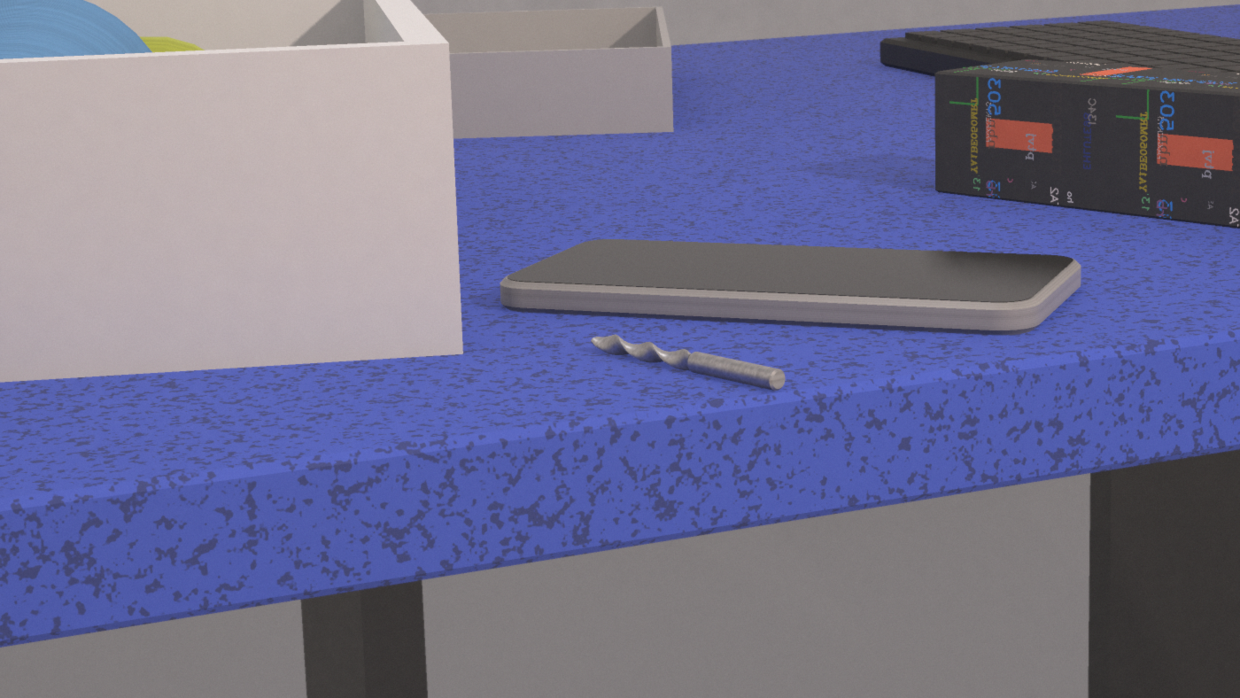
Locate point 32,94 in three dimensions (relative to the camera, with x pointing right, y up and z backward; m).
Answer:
(-0.136, 0.059, -0.566)

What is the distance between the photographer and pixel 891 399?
1.818ft

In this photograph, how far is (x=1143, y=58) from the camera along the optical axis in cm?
105.7

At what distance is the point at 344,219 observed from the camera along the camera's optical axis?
0.58m

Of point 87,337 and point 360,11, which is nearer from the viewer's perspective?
point 87,337

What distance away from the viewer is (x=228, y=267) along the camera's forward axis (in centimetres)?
58.1

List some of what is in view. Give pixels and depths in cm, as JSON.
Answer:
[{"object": "phone", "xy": [798, 285], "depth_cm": 62.2}]

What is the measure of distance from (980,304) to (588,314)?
0.10 metres

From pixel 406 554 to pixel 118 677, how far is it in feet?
8.91

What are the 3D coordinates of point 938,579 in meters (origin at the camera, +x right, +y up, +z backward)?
(0.445, -0.322, -3.424)

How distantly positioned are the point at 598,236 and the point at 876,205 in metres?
0.10

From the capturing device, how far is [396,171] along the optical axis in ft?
1.91

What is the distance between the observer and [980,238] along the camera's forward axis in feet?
2.39

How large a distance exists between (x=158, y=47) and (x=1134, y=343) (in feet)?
1.01

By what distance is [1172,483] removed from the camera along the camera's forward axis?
2284 millimetres

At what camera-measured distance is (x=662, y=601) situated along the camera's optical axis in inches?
132.67

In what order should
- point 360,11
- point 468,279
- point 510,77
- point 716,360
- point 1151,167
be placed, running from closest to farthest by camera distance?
1. point 716,360
2. point 468,279
3. point 1151,167
4. point 360,11
5. point 510,77

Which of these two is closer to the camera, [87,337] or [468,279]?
[87,337]
